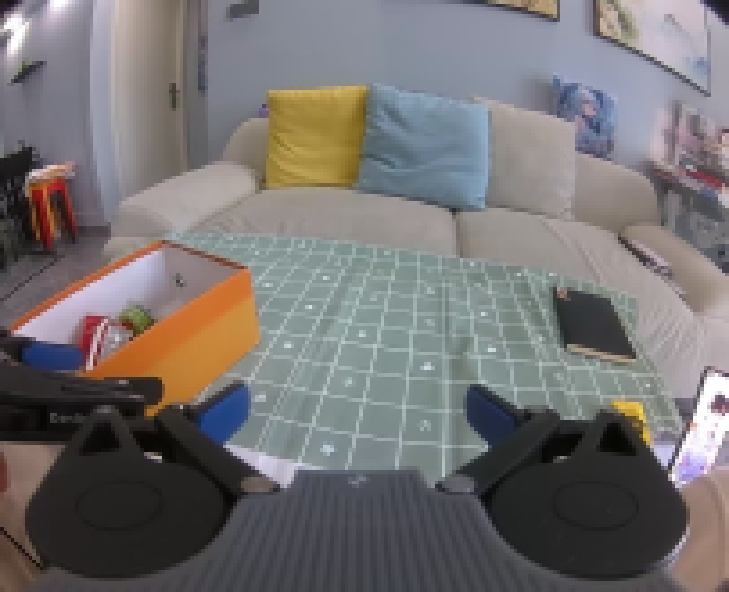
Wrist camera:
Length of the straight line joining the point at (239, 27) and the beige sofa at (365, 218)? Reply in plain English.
Around 132.6 centimetres, point to point.
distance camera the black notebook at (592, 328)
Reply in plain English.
It's about 49.8 centimetres away.
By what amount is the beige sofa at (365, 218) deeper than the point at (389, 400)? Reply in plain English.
Estimated 49.0 centimetres.
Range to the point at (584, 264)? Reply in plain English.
It's roughly 72.7 centimetres from the lens.
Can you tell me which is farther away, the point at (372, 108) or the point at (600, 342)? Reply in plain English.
The point at (372, 108), by depth.
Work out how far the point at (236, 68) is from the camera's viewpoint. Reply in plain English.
The camera is 129.2 centimetres from the point at (236, 68).
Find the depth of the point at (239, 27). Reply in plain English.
Its depth is about 117.5 centimetres.
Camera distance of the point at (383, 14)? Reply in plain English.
Approximately 106.0 centimetres.
